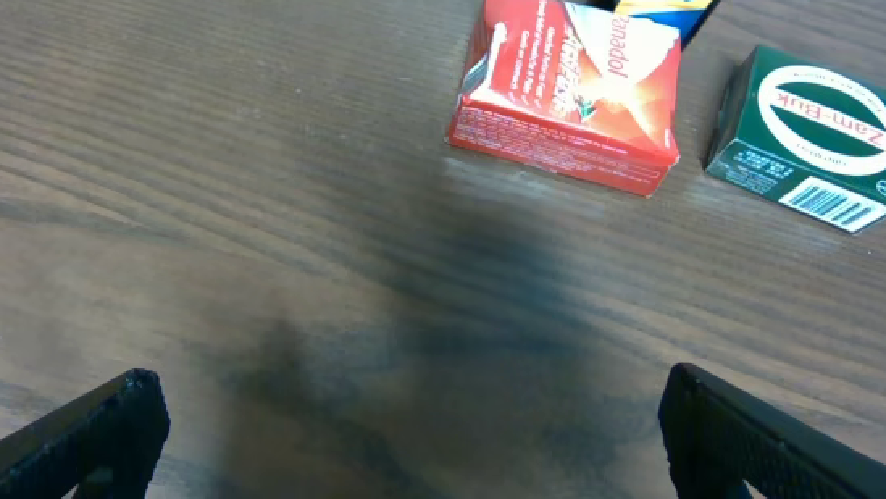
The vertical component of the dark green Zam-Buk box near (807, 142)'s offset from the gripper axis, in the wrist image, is 5 mm up.
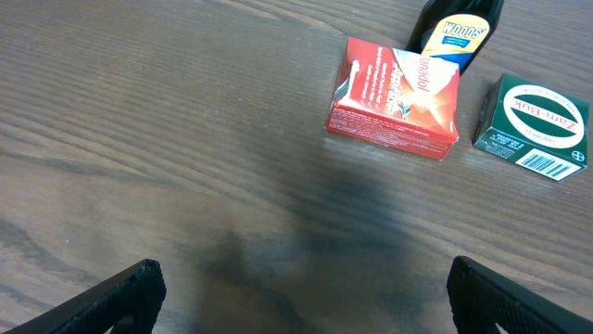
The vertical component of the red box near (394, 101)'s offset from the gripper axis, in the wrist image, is 24 mm up.
